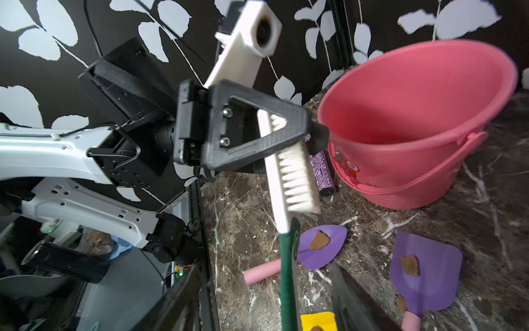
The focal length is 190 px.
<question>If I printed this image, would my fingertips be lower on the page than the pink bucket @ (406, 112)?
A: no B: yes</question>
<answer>B</answer>
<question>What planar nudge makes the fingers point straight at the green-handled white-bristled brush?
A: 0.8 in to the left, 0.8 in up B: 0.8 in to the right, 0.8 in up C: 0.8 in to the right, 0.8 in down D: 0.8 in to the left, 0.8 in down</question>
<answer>B</answer>
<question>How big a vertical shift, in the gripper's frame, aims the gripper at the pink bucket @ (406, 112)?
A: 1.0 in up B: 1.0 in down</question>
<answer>A</answer>
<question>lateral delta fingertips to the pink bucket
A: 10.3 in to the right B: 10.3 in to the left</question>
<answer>A</answer>
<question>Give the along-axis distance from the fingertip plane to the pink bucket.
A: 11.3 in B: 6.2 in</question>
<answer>A</answer>
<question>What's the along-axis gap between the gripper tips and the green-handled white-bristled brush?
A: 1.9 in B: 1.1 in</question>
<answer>A</answer>
